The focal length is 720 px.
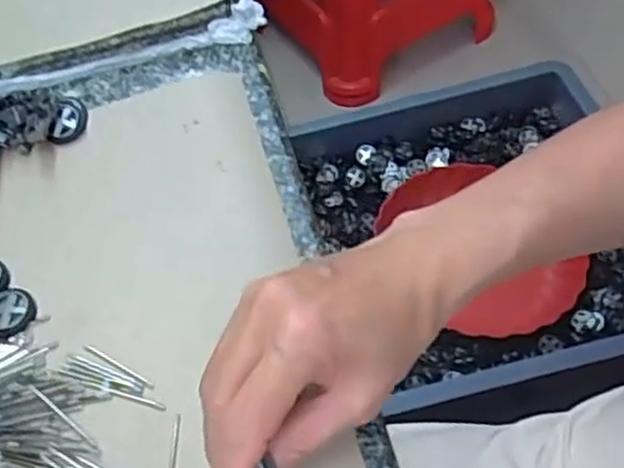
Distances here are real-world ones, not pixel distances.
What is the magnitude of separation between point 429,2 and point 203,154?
3.411 feet

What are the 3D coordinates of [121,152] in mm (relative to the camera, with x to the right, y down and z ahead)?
(-114, -49, 426)

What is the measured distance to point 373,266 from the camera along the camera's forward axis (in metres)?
0.291

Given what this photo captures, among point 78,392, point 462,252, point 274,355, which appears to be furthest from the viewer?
point 78,392

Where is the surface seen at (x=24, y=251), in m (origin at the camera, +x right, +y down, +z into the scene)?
(-0.157, 0.009, 0.389)

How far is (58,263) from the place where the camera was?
382 millimetres

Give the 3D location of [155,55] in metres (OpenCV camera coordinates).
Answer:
(-0.105, -0.120, 0.480)

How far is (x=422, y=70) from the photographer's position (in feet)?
4.771

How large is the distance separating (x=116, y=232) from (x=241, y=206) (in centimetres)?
7.0

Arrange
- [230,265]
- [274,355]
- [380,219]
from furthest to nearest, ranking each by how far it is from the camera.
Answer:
[380,219]
[230,265]
[274,355]

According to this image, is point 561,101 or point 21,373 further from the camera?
point 561,101

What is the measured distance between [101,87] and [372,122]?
533mm

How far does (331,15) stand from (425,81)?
0.266 m

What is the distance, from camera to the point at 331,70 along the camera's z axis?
4.533 feet

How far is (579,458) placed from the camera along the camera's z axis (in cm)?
46.6

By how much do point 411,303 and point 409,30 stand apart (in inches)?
46.81

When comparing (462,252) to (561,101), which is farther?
(561,101)

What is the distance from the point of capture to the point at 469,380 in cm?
71.5

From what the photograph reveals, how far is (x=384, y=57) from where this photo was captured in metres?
1.380

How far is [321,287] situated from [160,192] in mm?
161

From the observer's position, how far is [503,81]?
94.9 centimetres

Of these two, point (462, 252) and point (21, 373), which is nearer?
point (462, 252)

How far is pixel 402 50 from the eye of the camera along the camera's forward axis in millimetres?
1390
